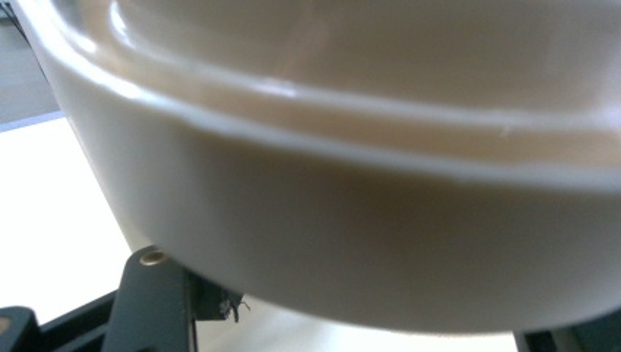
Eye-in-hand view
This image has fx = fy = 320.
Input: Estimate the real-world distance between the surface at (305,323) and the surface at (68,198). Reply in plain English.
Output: Best guess: 0.269 m.
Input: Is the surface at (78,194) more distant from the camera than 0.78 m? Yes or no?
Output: no
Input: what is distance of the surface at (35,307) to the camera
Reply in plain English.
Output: Estimated at 0.213 m.
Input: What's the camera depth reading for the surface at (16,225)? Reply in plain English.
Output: It's about 0.281 m away.
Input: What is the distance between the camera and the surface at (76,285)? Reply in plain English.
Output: Close to 0.226 m.
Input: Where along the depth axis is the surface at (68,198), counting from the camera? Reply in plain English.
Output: It's about 0.308 m away.
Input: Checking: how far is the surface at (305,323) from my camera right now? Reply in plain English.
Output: Looks like 0.193 m.
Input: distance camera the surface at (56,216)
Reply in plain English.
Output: 0.289 m from the camera.
